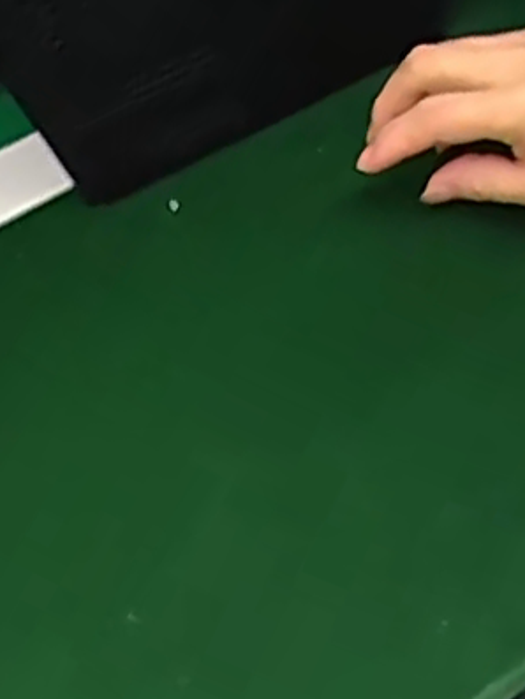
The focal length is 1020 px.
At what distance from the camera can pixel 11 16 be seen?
621 millimetres

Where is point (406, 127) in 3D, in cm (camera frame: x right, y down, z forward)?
(6.1, -9.3, 42.8)

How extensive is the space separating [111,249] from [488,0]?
9.82 inches

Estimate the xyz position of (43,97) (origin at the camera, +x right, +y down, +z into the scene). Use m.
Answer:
(-0.138, -0.159, 0.663)

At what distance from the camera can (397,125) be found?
0.43 meters

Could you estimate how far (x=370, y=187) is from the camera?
468 millimetres

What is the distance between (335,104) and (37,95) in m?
0.24

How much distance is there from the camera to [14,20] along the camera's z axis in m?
0.62

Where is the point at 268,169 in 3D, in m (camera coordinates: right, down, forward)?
(0.003, -0.085, 0.486)

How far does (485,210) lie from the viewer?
1.501 feet

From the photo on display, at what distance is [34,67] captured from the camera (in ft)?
2.12

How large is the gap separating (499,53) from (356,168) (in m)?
0.08

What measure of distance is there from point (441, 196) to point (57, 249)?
0.585ft

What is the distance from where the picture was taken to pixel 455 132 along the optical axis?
0.42 m

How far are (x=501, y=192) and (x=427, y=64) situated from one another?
64 mm

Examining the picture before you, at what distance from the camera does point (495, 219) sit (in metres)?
0.46

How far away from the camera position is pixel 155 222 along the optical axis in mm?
489
